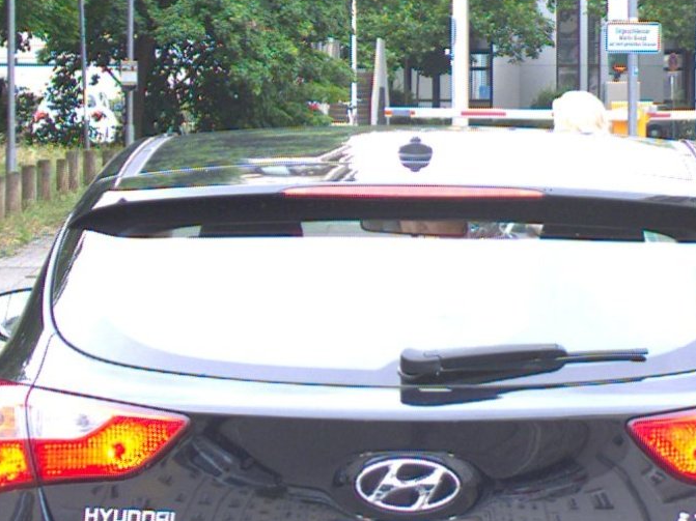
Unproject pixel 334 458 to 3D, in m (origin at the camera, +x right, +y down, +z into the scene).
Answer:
(-0.02, 0.31, 5.68)

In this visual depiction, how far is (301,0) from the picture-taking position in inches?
2321

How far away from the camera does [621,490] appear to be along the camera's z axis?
5.67 metres

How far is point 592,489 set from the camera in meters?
5.66

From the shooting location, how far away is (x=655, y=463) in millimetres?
5721

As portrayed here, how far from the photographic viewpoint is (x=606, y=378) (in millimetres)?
6300

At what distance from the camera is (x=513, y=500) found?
5643mm

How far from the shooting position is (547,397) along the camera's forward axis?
5.77 metres

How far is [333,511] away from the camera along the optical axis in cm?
567

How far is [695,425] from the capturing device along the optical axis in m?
5.80
